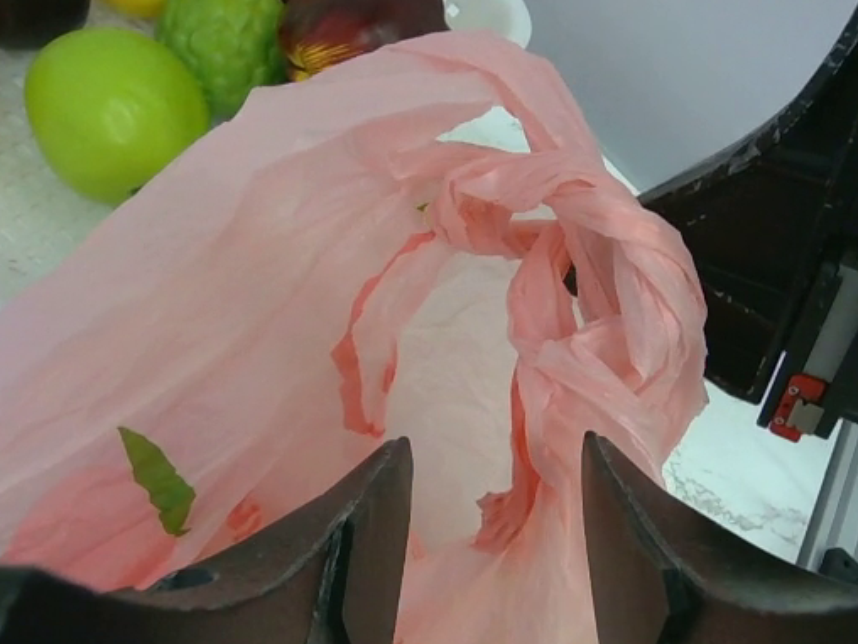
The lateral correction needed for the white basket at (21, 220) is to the left.
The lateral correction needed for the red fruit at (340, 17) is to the left.
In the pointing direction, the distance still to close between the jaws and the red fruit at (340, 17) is 23.9 cm.
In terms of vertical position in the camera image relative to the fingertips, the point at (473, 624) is further down.
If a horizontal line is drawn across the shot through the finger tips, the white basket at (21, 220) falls above it.
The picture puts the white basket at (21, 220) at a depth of 32.8 cm.
